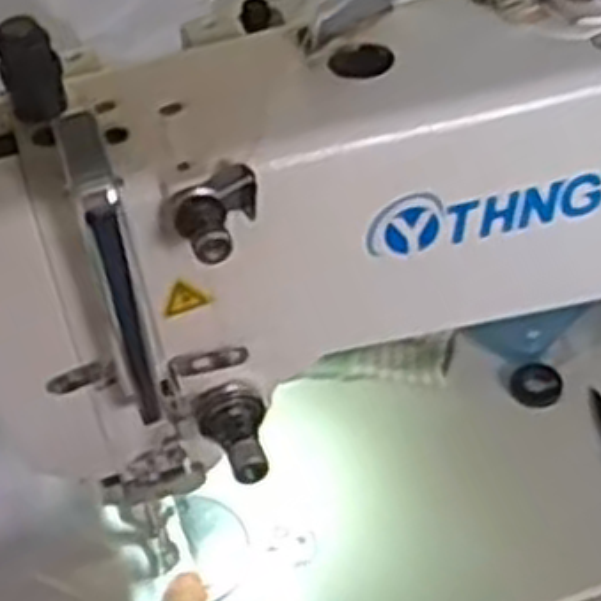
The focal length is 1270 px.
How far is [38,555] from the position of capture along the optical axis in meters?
0.56

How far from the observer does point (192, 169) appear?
0.39m

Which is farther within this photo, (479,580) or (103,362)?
(479,580)

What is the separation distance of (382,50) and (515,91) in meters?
0.05

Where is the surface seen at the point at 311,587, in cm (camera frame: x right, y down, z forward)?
(0.5, 12.4, 55.2)

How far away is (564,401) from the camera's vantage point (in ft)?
2.00

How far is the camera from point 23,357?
41.6 cm

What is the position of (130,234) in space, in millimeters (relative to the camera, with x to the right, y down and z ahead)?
(-53, -21, 399)

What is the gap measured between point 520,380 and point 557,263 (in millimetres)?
181

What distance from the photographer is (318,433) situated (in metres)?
0.60

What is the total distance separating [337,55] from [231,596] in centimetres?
24.6

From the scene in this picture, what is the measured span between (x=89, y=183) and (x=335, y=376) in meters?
0.29

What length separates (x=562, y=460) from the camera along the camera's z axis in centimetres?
58.3

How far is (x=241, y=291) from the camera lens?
1.390ft

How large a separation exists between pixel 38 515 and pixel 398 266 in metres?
0.24

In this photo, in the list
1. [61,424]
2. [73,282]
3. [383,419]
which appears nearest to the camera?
[73,282]

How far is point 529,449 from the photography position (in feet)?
1.93

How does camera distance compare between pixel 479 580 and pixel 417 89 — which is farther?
pixel 479 580

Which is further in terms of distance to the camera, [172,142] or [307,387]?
[307,387]

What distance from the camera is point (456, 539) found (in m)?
0.56

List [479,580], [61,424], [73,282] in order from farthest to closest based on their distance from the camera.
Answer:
[479,580], [61,424], [73,282]

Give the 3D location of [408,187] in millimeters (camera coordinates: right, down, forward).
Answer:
(36, -37, 416)

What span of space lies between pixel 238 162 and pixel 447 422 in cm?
24.7
